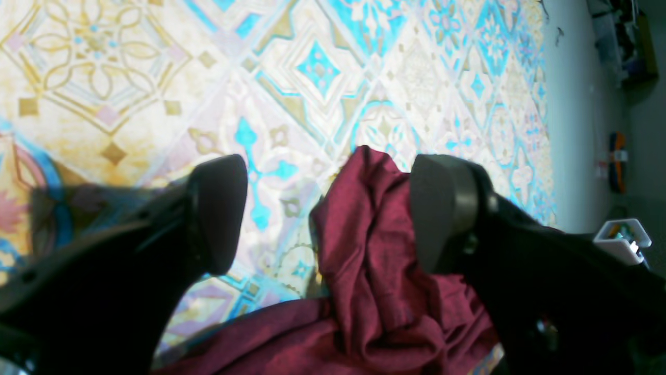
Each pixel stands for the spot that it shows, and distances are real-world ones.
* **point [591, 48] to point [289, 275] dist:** 1087 mm.
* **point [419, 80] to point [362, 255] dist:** 178 mm.
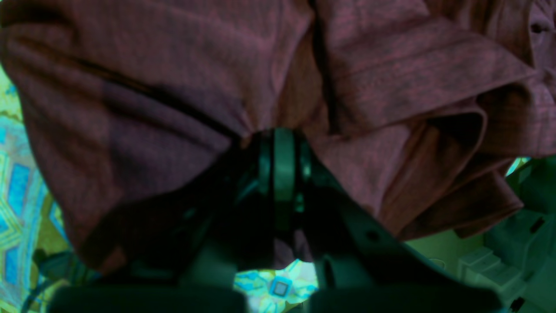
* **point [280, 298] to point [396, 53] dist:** 159 mm.
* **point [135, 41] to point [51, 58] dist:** 28 mm.
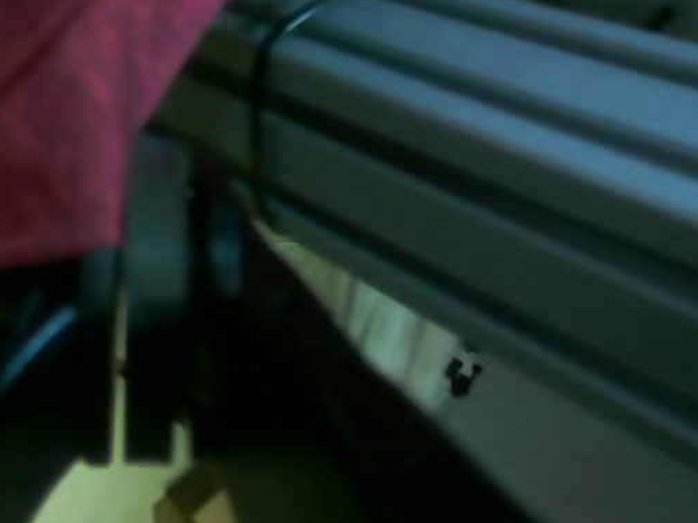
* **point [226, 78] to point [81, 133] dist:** 119 mm.
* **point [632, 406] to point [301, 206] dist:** 89 mm.
